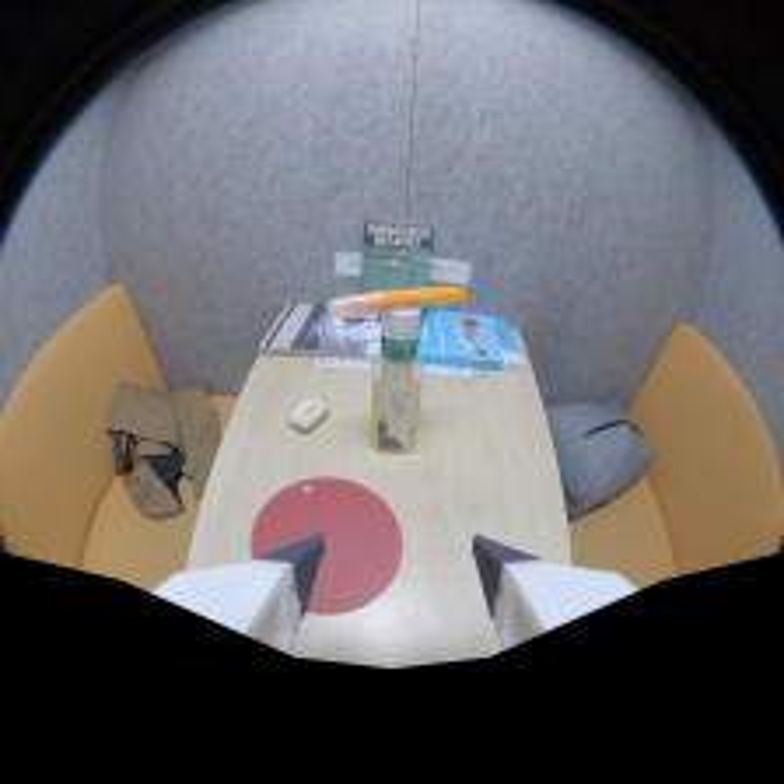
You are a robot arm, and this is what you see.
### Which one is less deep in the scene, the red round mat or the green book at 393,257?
the red round mat

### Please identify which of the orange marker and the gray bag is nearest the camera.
the orange marker

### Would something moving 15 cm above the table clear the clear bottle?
no

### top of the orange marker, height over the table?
approx. 22.2 cm

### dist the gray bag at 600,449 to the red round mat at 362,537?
approx. 57.8 cm

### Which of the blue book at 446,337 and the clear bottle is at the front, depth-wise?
the clear bottle

